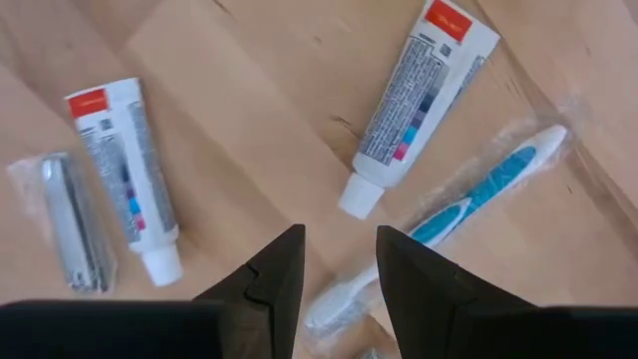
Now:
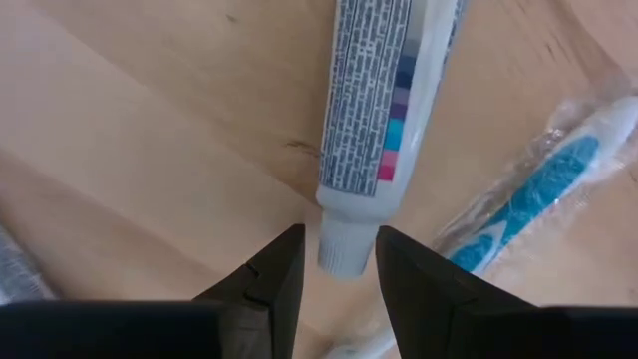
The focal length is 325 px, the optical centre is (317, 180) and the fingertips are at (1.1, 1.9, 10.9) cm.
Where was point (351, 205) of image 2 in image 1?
[373, 168]
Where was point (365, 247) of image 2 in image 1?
[374, 200]
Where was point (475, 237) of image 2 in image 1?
[449, 206]
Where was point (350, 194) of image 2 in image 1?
[374, 160]
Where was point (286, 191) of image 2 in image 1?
[328, 151]
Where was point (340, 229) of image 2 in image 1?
[361, 183]
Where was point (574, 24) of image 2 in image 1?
[524, 74]
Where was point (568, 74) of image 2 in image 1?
[519, 103]
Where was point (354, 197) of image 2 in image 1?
[376, 163]
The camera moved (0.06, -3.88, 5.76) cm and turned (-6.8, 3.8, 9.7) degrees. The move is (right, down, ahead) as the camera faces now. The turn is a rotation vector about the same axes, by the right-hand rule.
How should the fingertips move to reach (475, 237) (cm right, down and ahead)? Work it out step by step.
Match in image 1: (449, 206)
Lens distortion: small
With the camera's turn undone = (449, 206) rotated by (6.8, -3.8, -9.7) degrees = (424, 147)
Disparity in y = 147 − 237 = -90 px
Pixels from centre = 147 − 180 = -33 px
Depth = (focal length × move down − pixels from centre × move ahead) ÷ disparity = (325 × (-3.88) − (-33) × 5.76) ÷ (-90) = (-1261 − (-190.08)) ÷ (-90) = -1070.92 ÷ (-90) = 11.9 cm
Right of the camera = (x − centre x) × depth ÷ focal length = (475 − 317) × 11.9 ÷ 325 = 5.8 cm
Down from the camera = (y − centre y) × depth ÷ focal length = (237 − 180) × 11.9 ÷ 325 = 2.1 cm
From the fingertips = (right, down, depth) − fingertips = (5.8, 2.1, 11.9) − (1.1, 1.9, 10.9) = (4.7, 0.2, 1.0) cm
Between the fingers? maybe
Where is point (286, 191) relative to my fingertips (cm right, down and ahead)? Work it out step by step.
Match in image 1: (328, 151)
Lens distortion: small
With the camera's turn undone = (328, 151) rotated by (6.8, -3.8, -9.7) degrees = (298, 112)
Disparity in y = 112 − 191 = -79 px
Pixels from centre = 112 − 180 = -68 px
Depth = (focal length × move down − pixels from centre × move ahead) ÷ disparity = (325 × (-3.88) − (-68) × 5.76) ÷ (-79) = (-1261 − (-391.68)) ÷ (-79) = -869.32 ÷ (-79) = 11.0 cm
Right of the camera = (x − centre x) × depth ÷ focal length = (286 − 317) × 11.0 ÷ 325 = -1.0 cm
Down from the camera = (y − centre y) × depth ÷ focal length = (191 − 180) × 11.0 ÷ 325 = 0.4 cm
From the fingertips = (right, down, depth) − fingertips = (-1.0, 0.4, 11.0) − (1.1, 1.9, 10.9) = (-2.1, -1.5, 0.1) cm
Between the fingers? maybe
